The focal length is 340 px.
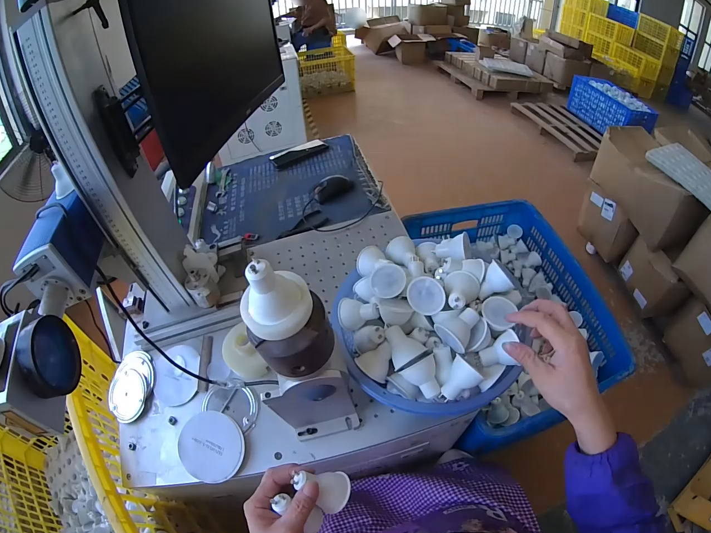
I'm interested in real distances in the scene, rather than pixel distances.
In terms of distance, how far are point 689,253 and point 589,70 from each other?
16.412ft

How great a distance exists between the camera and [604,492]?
230 millimetres

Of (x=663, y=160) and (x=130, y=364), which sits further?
(x=663, y=160)

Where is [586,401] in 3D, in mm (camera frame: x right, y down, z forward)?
(224, 132, 258)

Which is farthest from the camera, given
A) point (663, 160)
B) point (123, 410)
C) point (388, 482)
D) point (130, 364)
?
point (663, 160)

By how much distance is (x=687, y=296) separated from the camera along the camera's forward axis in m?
1.04

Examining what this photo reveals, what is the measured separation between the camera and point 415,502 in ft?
1.84

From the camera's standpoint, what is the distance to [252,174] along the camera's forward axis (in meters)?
0.97

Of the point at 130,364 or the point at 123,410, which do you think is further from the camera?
the point at 130,364

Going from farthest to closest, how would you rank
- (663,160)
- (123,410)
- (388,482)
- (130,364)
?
(663,160) → (388,482) → (130,364) → (123,410)

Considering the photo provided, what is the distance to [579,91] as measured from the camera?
294.7cm

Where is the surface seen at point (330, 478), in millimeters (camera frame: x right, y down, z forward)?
(-31, 213, 296)

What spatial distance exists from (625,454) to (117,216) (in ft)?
2.27

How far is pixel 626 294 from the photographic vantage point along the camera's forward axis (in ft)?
4.88

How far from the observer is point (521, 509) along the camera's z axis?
1.437 ft

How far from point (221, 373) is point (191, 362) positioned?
0.07 m

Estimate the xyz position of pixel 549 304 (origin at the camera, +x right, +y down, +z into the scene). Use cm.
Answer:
(21.5, 4.1, 33.3)

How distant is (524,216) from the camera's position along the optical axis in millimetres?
957

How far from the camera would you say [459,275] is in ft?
1.41

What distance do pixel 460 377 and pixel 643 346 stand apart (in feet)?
5.61

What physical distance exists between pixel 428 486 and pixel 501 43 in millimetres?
7391

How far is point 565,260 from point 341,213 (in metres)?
0.63
